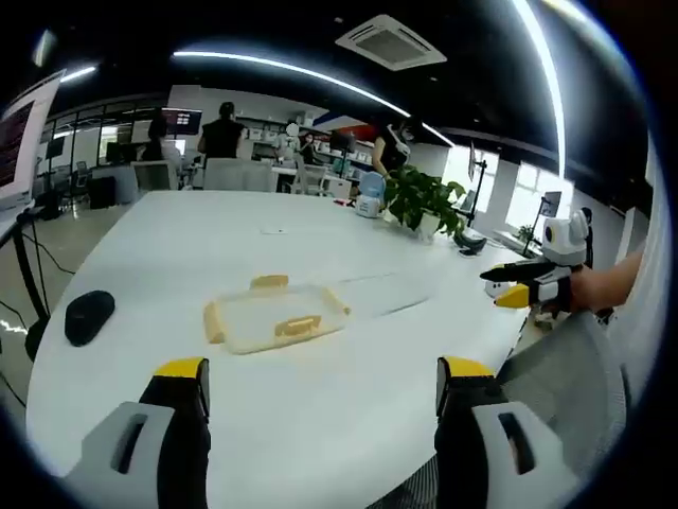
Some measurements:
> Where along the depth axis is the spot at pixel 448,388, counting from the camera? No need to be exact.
Approximately 7 cm.
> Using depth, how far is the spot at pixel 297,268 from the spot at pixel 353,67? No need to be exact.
Approximately 468 cm.
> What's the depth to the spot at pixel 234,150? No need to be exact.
Approximately 214 cm.
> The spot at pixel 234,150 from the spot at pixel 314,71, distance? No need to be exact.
Approximately 313 cm.
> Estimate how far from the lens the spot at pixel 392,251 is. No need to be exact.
Approximately 65 cm.
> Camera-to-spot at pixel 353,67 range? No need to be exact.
Approximately 322 cm.
